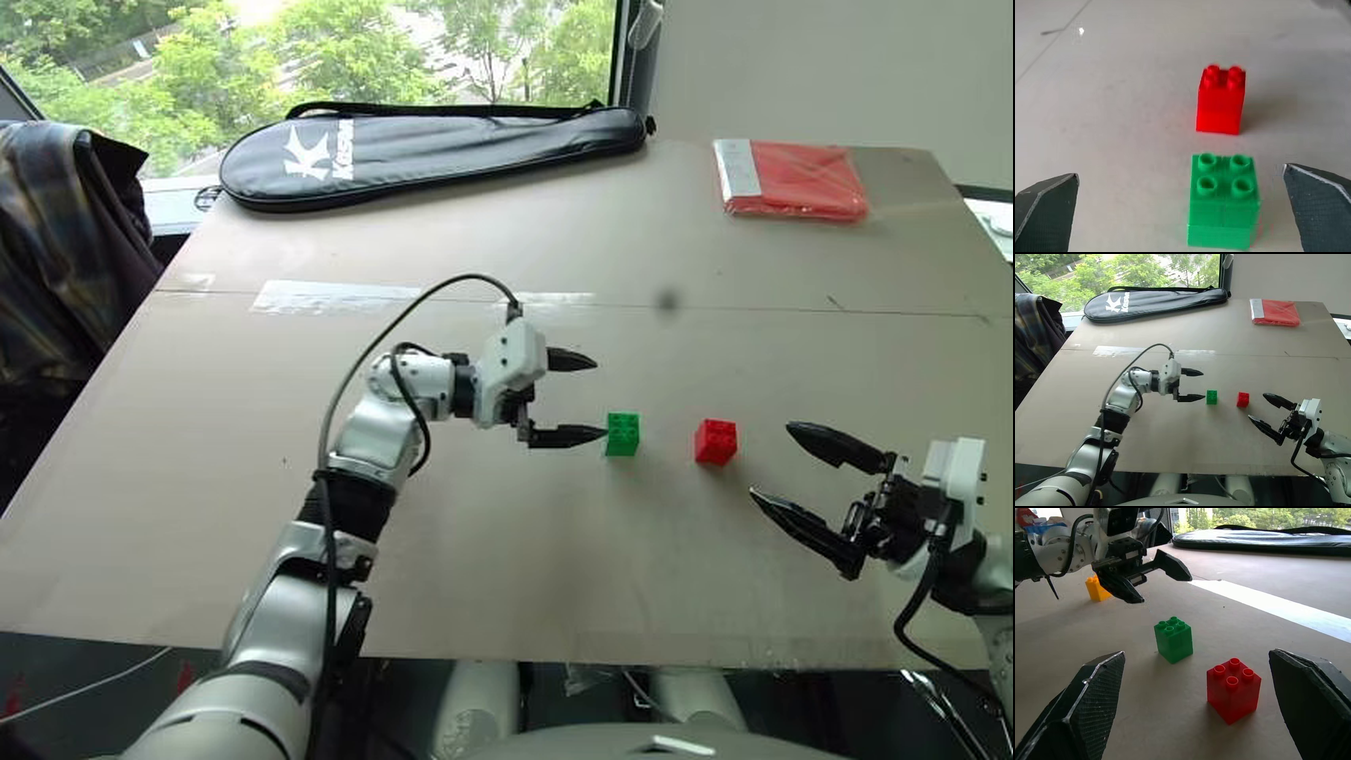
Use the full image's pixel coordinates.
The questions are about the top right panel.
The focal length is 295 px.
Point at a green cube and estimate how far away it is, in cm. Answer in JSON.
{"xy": [1224, 202], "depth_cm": 13.5}
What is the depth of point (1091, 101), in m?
0.266
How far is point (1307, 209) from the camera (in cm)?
8.8
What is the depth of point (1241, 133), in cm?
22.0
